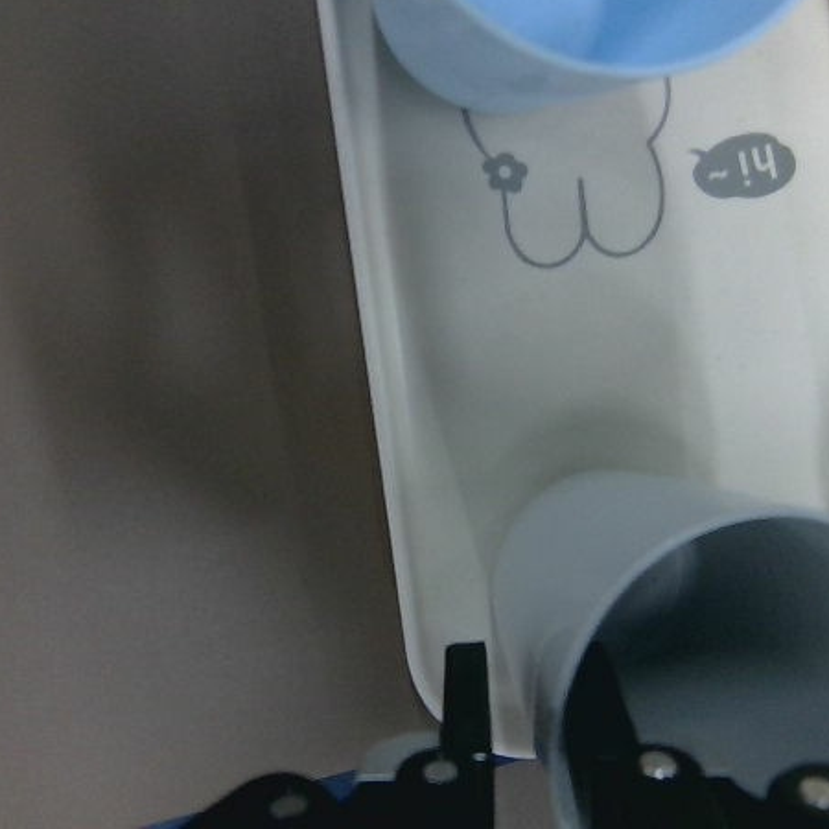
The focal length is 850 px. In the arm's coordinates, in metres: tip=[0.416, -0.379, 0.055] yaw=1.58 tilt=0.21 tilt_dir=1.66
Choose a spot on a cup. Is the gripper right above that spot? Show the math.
Cup: at (559, 23)
Spot straight below the gripper: (526, 696)
Gap right in the picture ~ 0.026 m
Gap up in the picture ~ 0.140 m
Picture right, in the arm's axes = (cos(yaw), sin(yaw)) = (cos(1.58), sin(1.58)) = (-0.009, 1.000)
Picture up, in the arm's axes = (-sin(yaw), cos(yaw)) = (-1.000, -0.009)
Move = gap right * picture right + gap up * picture up = 0.026 * (-0.009, 1.000) + 0.140 * (-1.000, -0.009) = (-0.140, 0.025) m
Target = tip + move = (0.416, -0.379) + (-0.140, 0.025) = (0.276, -0.354) m
Length of the move = sqrt((-0.140)**2 + 0.025**2) = 0.142 m
Lined up (within 0.02 m)? 0.142 >= 0.02, so no
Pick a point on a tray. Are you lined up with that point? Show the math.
Tray: at (726, 275)
Spot straight below the gripper: (526, 696)
Gap right in the picture ~ 0.072 m
Gap up in the picture ~ 0.079 m
Picture right, in the arm's axes = (cos(yaw), sin(yaw)) = (cos(1.58), sin(1.58)) = (-0.009, 1.000)
Picture up, in the arm's axes = (-sin(yaw), cos(yaw)) = (-1.000, -0.009)
Move = gap right * picture right + gap up * picture up = 0.072 * (-0.009, 1.000) + 0.079 * (-1.000, -0.009) = (-0.080, 0.071) m
Target = tip + move = (0.416, -0.379) + (-0.080, 0.071) = (0.336, -0.308) m
Length of the move = sqrt((-0.080)**2 + 0.071**2) = 0.107 m
Lined up (within 0.02 m)? 0.107 >= 0.02, so no
